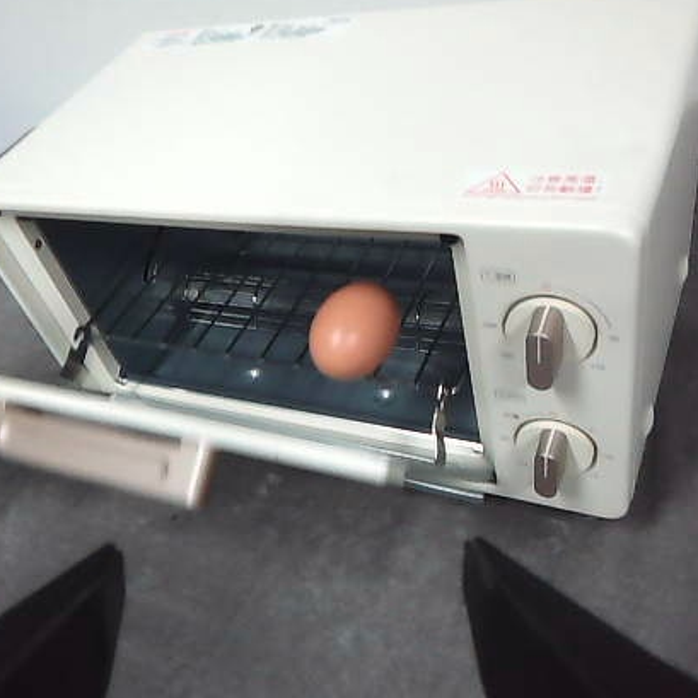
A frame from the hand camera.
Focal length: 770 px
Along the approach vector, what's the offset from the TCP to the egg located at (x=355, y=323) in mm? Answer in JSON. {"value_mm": 271}
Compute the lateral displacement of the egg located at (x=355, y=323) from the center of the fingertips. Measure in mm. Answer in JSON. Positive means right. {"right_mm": 32}
